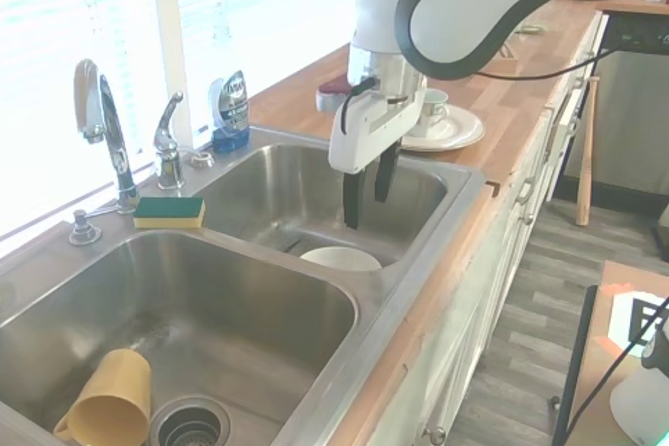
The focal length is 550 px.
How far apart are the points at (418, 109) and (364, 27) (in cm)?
17.4
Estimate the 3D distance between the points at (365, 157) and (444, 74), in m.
0.149
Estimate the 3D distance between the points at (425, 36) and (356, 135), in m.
0.138
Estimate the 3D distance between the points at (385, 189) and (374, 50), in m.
0.220
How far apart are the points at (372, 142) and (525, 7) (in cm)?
22.1
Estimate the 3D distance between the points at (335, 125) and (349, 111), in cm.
2.4
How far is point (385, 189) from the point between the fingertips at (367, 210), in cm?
4.4
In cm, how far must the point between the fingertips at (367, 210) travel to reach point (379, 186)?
4.5
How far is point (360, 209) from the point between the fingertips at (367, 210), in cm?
5.9
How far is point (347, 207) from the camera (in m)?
0.704
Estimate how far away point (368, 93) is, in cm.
62.3
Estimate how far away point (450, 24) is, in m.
0.473
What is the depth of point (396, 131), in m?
0.694
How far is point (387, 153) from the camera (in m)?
0.740
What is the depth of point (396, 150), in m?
0.738
